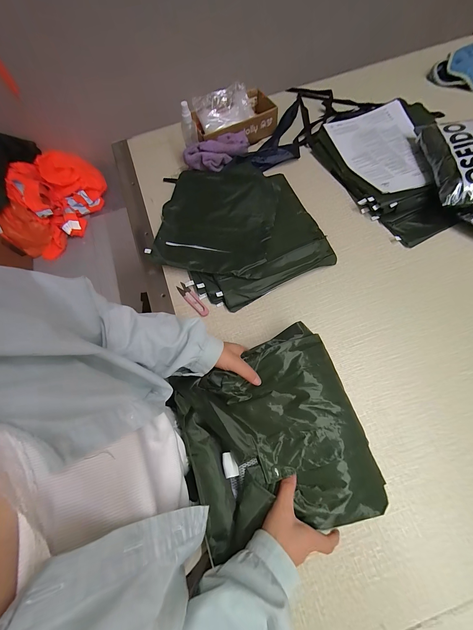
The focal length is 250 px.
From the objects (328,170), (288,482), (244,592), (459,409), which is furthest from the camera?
(328,170)

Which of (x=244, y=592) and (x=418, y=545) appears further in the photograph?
(x=418, y=545)

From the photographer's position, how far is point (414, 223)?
0.581 m

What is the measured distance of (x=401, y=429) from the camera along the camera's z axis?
1.410ft

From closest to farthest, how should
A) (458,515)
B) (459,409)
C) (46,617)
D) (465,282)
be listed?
(46,617) → (458,515) → (459,409) → (465,282)

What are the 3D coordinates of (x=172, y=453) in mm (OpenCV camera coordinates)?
(-77, 167, 298)

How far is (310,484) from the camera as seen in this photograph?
1.152 feet

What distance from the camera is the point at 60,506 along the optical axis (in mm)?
151

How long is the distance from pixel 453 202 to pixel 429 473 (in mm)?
535

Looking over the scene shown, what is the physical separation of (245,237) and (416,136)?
1.811ft

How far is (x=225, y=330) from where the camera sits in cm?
51.5

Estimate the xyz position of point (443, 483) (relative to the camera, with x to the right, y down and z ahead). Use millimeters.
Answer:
(331, 271, 398)

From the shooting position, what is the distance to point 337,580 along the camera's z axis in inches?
14.45

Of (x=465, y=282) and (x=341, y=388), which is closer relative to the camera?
(x=341, y=388)

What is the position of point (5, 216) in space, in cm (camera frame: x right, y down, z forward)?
(-130.1, -55.3, 139.6)

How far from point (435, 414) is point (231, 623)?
1.382 feet

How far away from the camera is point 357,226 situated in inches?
23.72

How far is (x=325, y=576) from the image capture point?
370 mm

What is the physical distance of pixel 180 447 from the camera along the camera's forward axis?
370mm

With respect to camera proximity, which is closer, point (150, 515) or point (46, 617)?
point (46, 617)

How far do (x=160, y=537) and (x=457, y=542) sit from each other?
1.515ft

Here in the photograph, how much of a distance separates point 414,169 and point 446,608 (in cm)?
84.7

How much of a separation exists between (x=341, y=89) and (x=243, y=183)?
1.844 ft
